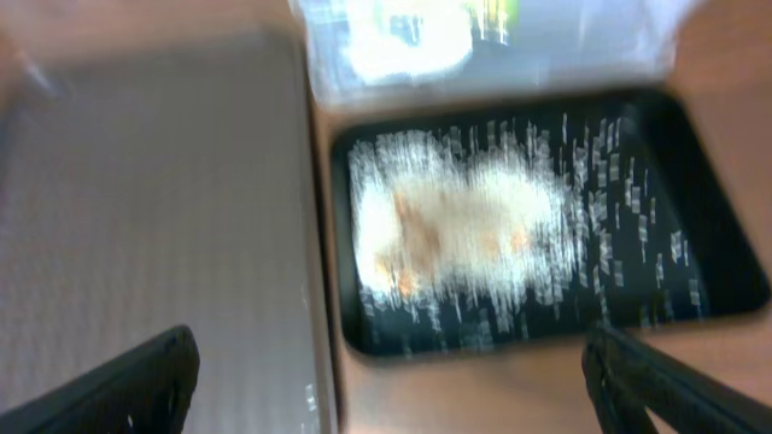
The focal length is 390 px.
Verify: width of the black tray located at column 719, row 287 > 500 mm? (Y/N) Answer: N
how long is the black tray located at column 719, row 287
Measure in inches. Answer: 11.3 in
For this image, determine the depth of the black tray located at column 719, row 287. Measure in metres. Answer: 0.276 m
